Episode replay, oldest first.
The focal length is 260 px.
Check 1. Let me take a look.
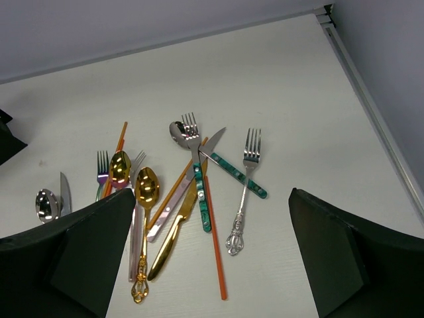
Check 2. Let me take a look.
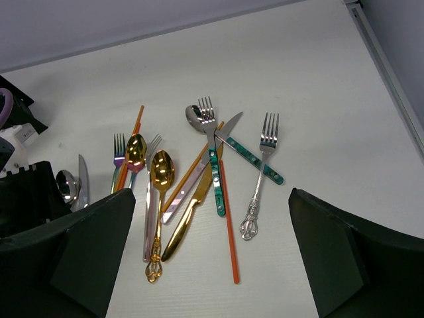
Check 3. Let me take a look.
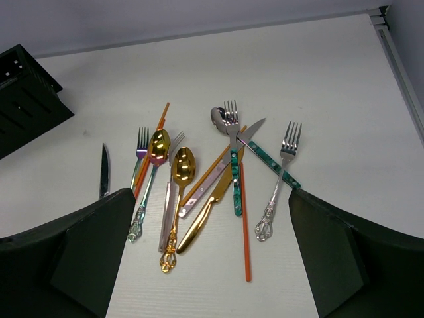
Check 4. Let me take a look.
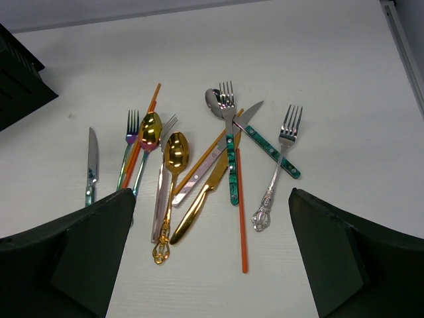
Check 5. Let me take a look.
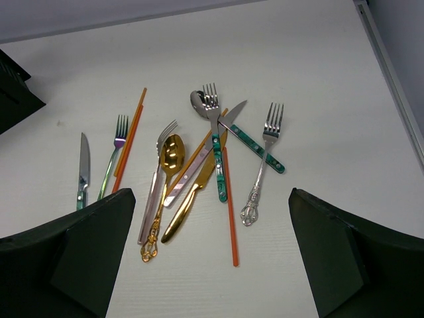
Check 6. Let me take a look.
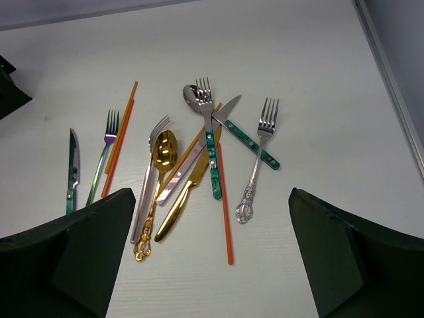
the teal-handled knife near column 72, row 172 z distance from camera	44.0 centimetres
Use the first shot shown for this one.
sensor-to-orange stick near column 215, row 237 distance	38.8 centimetres
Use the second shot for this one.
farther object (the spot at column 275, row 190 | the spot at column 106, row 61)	the spot at column 106, row 61
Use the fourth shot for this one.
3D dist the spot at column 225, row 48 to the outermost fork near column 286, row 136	22.8 centimetres
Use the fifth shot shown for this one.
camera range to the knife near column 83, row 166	46.3 centimetres
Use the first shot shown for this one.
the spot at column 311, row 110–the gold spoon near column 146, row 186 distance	31.5 centimetres
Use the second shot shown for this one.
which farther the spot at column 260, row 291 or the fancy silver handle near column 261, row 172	the fancy silver handle near column 261, row 172
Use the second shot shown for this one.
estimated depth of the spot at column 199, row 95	50.2 centimetres
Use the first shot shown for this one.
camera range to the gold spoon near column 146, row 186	42.2 centimetres
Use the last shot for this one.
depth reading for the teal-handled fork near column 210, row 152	41.4 centimetres
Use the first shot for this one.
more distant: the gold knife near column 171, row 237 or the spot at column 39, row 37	the spot at column 39, row 37
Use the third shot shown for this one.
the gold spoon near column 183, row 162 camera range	44.1 centimetres
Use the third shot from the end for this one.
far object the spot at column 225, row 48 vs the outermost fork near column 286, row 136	the spot at column 225, row 48
